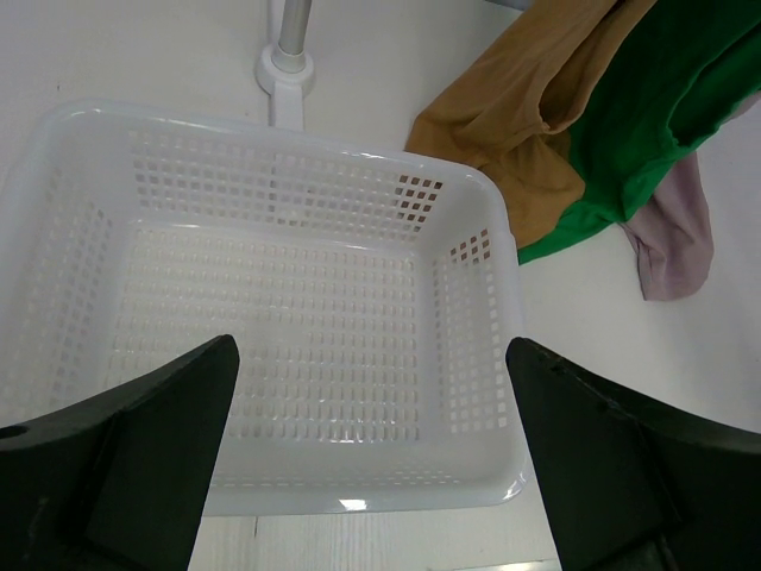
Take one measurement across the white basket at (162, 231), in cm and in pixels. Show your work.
Real size: about 26.4 cm
Opposite edges: (263, 127), (263, 513)
Size in pixels = 513 - 127 = 386 px
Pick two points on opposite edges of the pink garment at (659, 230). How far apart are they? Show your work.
Real size: about 10.1 cm
Opposite edges: (629, 237), (709, 220)
Size in pixels = sqrt((709 - 629)^2 + (237 - 220)^2) = 82 px
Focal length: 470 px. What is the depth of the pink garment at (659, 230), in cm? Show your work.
Depth = focal length * real size / size in pixels = 470 * 10.1 / 82 = 57.9 cm
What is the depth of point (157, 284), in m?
0.388
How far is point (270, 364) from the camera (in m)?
0.390
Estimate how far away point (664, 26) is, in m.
0.442
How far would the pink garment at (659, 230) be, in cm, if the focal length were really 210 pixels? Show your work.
Depth = focal length * real size / size in pixels = 210 * 10.1 / 82 = 25.9 cm
